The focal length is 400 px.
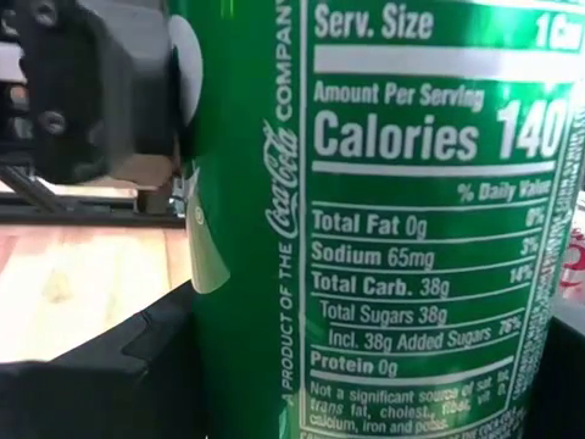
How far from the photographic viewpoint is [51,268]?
0.527 meters

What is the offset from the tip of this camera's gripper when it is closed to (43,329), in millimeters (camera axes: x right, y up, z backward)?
(-275, -96, -321)

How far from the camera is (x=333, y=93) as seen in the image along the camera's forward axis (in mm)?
48

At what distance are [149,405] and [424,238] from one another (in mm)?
49

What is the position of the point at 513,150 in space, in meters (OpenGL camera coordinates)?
(0.029, 0.009, -0.050)

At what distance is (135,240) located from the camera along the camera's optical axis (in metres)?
0.626

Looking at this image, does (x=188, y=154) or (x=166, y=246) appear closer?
(x=188, y=154)

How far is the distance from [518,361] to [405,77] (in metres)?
0.049

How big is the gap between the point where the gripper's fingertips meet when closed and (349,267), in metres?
0.057

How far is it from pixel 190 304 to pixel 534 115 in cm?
6.8

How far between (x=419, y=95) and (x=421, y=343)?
0.034 m

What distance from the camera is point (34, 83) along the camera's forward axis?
3.64 inches

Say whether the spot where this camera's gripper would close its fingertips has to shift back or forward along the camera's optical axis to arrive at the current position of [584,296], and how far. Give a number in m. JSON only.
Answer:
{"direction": "forward", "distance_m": 0.134}

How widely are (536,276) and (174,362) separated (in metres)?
0.062

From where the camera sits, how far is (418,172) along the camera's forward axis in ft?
0.161

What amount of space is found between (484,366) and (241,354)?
0.038 meters

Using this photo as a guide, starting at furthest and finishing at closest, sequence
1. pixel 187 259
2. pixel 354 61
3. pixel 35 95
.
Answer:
pixel 187 259
pixel 35 95
pixel 354 61

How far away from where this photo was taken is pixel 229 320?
6.6cm

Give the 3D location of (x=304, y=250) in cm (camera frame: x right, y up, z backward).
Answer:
(0.2, -0.4, -5.5)

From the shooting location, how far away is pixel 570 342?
6.4 centimetres

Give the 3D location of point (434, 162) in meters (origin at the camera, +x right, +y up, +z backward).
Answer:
(0.018, 0.007, -0.049)

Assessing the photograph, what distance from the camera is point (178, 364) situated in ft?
0.237

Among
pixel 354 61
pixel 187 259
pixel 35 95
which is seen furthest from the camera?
pixel 187 259

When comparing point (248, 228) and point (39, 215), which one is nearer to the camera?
point (248, 228)

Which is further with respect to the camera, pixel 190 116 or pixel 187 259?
pixel 187 259

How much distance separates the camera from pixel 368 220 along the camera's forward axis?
0.170ft

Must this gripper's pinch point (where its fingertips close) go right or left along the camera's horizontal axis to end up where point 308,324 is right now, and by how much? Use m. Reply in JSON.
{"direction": "left", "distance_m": 0.017}
